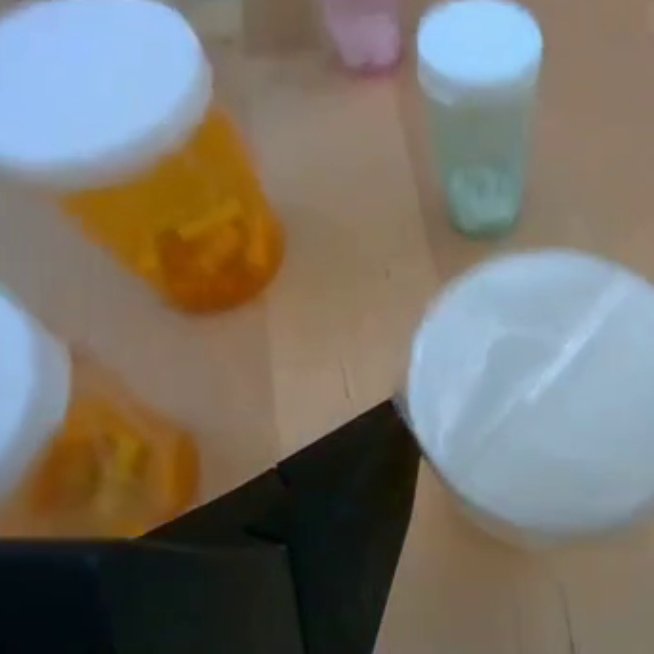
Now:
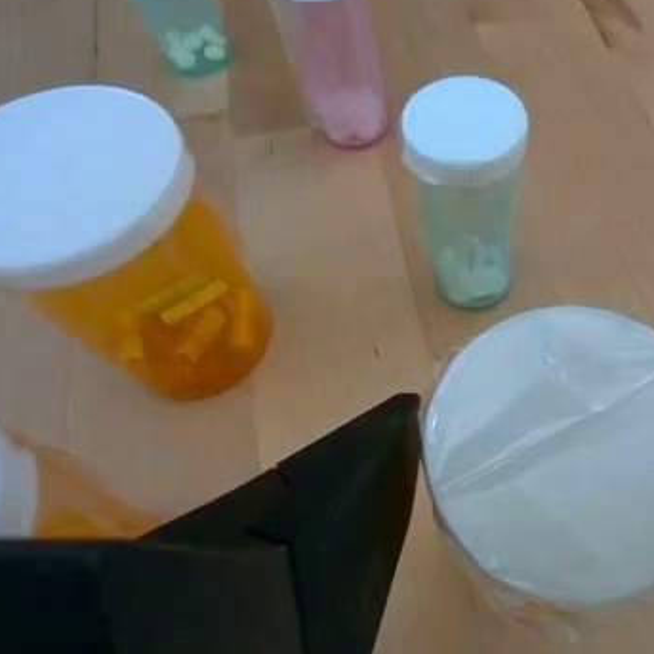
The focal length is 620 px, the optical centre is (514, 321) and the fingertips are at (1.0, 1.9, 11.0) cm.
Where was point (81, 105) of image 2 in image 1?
[102, 11]
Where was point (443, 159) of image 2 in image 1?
[457, 77]
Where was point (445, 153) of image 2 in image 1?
[459, 71]
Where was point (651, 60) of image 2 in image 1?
out of view
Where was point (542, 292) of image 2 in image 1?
[549, 223]
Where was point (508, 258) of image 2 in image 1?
[517, 186]
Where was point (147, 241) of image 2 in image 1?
[166, 149]
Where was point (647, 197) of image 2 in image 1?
out of view
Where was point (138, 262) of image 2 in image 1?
[156, 170]
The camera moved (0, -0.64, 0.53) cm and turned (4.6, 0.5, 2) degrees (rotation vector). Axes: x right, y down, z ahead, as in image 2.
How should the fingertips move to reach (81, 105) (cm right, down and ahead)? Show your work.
Match in image 1: (102, 11)
Lens distortion: small, but the parallax is too slight for a reliable depth
Depth by eye ≈ 12.5 cm
Right of the camera ≈ -8.9 cm
Down from the camera ≈ -4.4 cm
From the fingertips = (right, down, depth) − fingertips = (-8.9, -4.4, 12.5) − (1.0, 1.9, 11.0) = (-9.9, -6.3, 1.5) cm
Between the fingers? no
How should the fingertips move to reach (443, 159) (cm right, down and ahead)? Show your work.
Match in image 1: (457, 77)
Lens distortion: small
With the camera's turn undone = (457, 77) rotated by (-4.6, -0.5, -2) degrees = (446, 135)
Parallax in y = 135 − 159 = -24 px
Pixels from centre = 135 − 321 = -186 px
Depth = (focal length × move down − pixels from centre × move ahead) / parallax = (620 × (-0.64) − (-186) × 0.53) / (-24) = (-396.8 − (-98.58)) / (-24) = -298.22 / (-24) = 12.4 cm
Right of the camera = (x − centre x) × depth / focal length = (443 − 514) × 12.4 / 620 = -1.4 cm
Down from the camera = (y − centre y) × depth / focal length = (159 − 321) × 12.4 / 620 = -3.2 cm
From the fingertips = (right, down, depth) − fingertips = (-1.4, -3.2, 12.4) − (1.0, 1.9, 11.0) = (-2.4, -5.1, 1.4) cm
Between the fingers? no
